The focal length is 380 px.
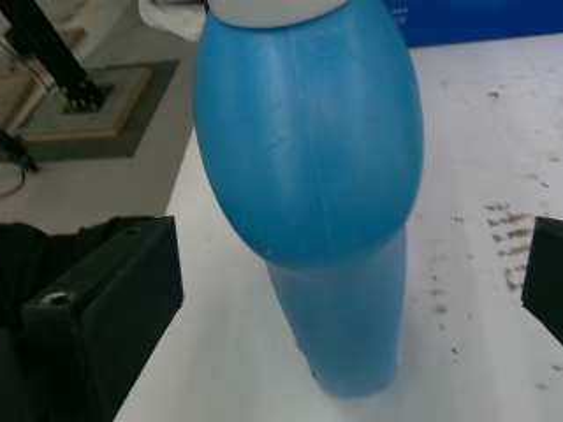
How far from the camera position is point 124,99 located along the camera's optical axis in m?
1.603

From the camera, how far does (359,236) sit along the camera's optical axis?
7.5cm

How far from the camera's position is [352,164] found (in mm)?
71

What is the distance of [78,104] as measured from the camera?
64.04 inches

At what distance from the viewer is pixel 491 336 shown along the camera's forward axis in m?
0.190

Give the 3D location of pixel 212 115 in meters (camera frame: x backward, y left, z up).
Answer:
(-0.080, 0.014, 0.020)

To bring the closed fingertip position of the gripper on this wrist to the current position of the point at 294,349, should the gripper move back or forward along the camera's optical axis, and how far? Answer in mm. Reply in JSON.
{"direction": "forward", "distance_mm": 98}

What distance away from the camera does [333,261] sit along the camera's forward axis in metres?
0.078

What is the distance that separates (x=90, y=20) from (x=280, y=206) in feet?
8.604

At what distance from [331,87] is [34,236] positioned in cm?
46.3

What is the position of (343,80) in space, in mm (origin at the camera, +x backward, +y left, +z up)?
(-69, -12, 24)

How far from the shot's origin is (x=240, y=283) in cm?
24.2

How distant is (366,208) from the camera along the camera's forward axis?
0.239 feet

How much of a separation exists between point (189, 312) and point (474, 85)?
0.284 metres

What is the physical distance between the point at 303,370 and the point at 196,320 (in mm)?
72

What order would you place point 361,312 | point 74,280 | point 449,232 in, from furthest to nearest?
1. point 449,232
2. point 361,312
3. point 74,280

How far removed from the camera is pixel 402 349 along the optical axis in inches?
7.74

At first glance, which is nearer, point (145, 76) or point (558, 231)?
point (558, 231)

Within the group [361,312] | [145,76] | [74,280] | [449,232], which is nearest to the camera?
[74,280]

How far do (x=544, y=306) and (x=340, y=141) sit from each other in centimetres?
6.3

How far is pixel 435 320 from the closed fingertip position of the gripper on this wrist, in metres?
0.123

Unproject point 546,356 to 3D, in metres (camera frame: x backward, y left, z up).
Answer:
(-0.178, -0.132, -0.072)

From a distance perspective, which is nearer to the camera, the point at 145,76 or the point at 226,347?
the point at 226,347

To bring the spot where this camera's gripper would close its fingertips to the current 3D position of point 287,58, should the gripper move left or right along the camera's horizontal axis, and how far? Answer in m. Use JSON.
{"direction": "left", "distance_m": 0.018}

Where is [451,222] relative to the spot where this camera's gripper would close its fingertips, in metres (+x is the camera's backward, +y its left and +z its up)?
(-0.124, -0.089, -0.001)

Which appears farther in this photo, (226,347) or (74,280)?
(226,347)
